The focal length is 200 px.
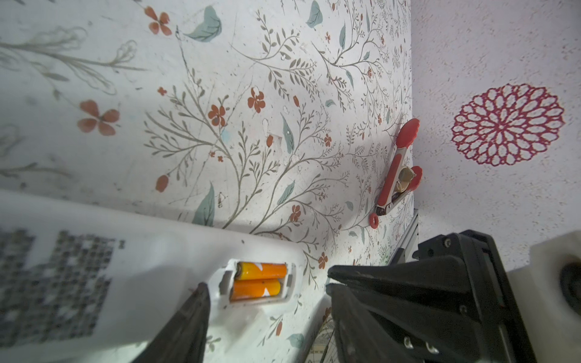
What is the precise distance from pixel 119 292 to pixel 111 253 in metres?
0.015

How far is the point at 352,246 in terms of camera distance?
280mm

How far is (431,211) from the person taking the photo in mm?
592

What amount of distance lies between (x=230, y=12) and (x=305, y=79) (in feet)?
0.278

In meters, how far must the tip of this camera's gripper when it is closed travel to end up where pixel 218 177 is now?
0.071

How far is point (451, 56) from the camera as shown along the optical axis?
0.496 m

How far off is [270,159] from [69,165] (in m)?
0.113

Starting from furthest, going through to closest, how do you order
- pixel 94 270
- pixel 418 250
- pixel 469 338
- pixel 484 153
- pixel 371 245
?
pixel 484 153
pixel 371 245
pixel 418 250
pixel 469 338
pixel 94 270

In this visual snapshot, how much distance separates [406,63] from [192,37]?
53.3 centimetres

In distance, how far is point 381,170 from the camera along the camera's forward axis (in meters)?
0.360

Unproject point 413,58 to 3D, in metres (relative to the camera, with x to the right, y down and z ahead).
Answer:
(0.377, -0.303, 0.542)

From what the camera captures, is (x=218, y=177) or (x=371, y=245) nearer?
(x=218, y=177)

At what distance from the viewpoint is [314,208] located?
0.208 m

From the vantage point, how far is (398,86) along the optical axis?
16.85 inches

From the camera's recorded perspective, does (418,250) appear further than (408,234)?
No

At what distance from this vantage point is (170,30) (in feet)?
0.349

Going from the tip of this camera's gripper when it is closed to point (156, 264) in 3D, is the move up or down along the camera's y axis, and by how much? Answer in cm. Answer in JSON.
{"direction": "up", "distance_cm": 1.7}

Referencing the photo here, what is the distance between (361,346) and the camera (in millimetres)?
67

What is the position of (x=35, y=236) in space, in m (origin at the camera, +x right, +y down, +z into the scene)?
(-0.073, 0.017, 0.062)

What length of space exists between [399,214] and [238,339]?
444 mm

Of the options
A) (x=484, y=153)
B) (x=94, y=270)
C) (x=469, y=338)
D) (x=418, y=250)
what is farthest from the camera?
(x=484, y=153)

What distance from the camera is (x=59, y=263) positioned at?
6.6 centimetres

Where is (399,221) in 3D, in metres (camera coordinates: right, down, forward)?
(0.287, 0.090, 0.461)

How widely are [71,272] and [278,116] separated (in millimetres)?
144

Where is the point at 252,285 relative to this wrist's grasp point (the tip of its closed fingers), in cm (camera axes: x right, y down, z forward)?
(-1.2, 0.9, 2.9)

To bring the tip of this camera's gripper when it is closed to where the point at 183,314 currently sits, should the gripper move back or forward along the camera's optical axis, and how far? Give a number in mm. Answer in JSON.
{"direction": "back", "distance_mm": 22}

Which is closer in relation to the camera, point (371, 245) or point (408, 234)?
point (371, 245)
